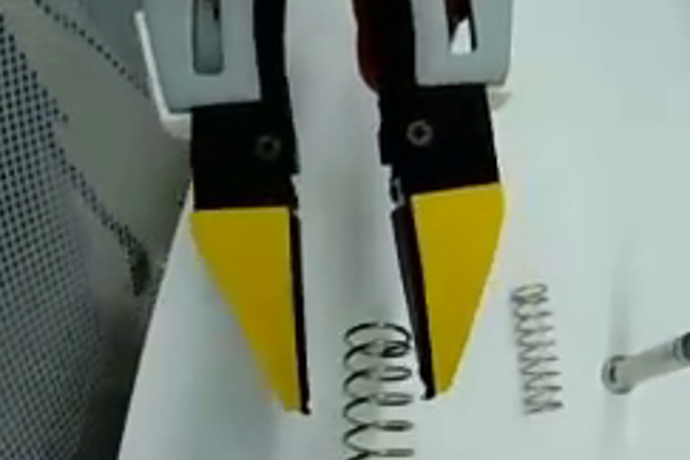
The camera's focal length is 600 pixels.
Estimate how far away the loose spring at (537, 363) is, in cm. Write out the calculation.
True size ~ 5.4 cm
Edges: (527, 282), (543, 412)
Apparent size = sqrt((543 - 527)**2 + (412 - 282)**2) = 131 px
Distance from the camera = focal length * true size / apparent size = 600 * 5.4 / 131 = 24.7 cm
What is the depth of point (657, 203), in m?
0.27
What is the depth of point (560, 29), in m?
0.30
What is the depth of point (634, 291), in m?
0.25
